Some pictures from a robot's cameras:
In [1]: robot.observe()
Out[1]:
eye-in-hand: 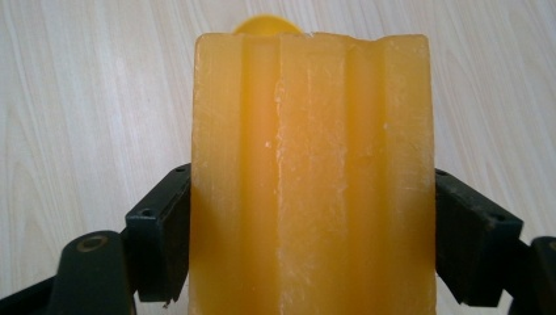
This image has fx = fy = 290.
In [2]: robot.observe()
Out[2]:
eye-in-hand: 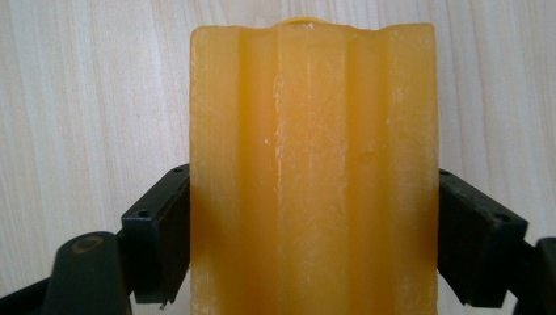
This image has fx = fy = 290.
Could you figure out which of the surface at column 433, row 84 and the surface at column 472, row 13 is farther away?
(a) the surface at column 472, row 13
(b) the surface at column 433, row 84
(a) the surface at column 472, row 13
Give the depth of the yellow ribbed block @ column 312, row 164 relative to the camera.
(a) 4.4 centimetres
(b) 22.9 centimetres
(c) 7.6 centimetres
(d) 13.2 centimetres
(c) 7.6 centimetres
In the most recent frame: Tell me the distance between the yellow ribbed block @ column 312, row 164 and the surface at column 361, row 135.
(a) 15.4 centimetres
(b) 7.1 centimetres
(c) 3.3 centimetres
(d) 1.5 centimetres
(d) 1.5 centimetres
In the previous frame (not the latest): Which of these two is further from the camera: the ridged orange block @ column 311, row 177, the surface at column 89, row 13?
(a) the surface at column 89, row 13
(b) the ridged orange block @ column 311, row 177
(a) the surface at column 89, row 13
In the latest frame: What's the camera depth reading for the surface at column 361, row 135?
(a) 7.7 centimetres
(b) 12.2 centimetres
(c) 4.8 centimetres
(a) 7.7 centimetres
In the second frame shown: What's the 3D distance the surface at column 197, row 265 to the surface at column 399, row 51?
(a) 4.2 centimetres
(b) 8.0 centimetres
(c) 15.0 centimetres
(b) 8.0 centimetres
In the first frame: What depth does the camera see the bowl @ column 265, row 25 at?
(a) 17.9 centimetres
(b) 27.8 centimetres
(a) 17.9 centimetres
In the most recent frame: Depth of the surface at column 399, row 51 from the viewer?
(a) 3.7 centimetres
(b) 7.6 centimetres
(b) 7.6 centimetres
